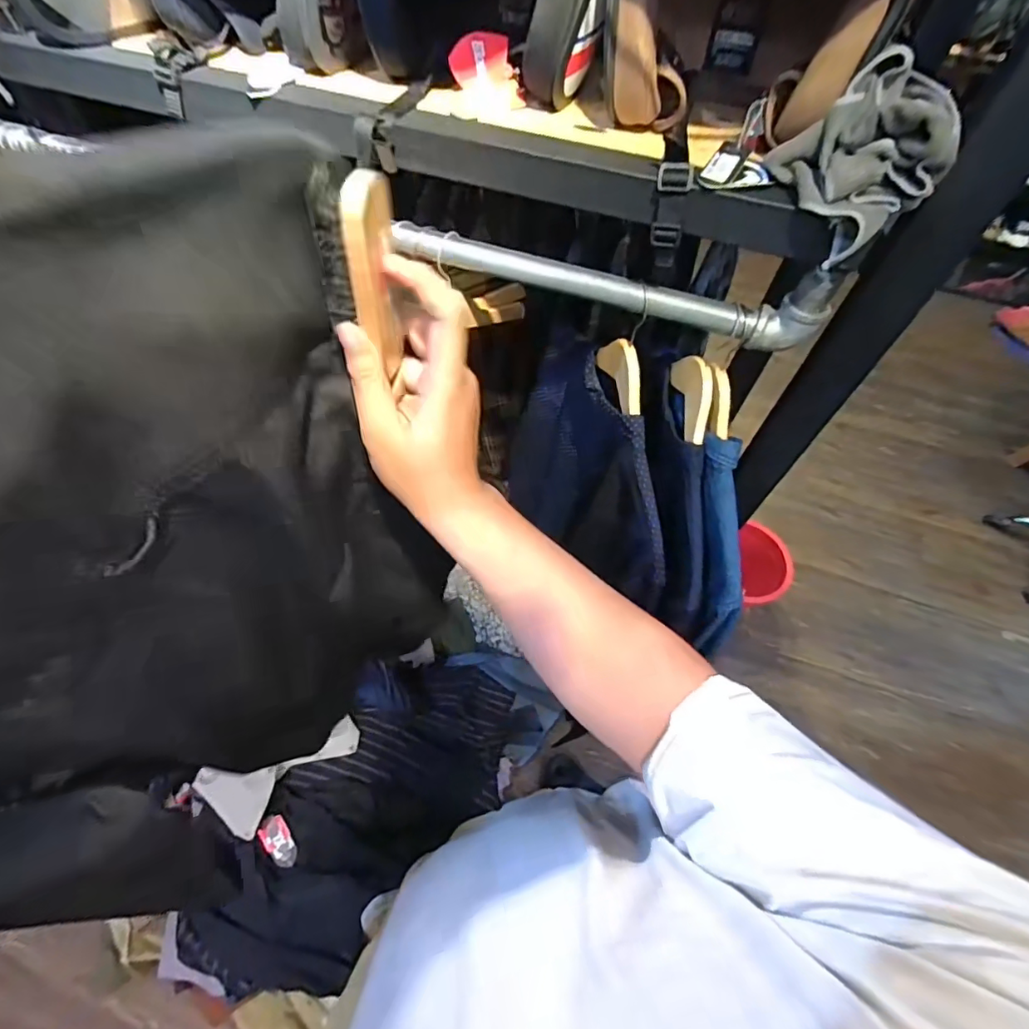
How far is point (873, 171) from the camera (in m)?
0.35
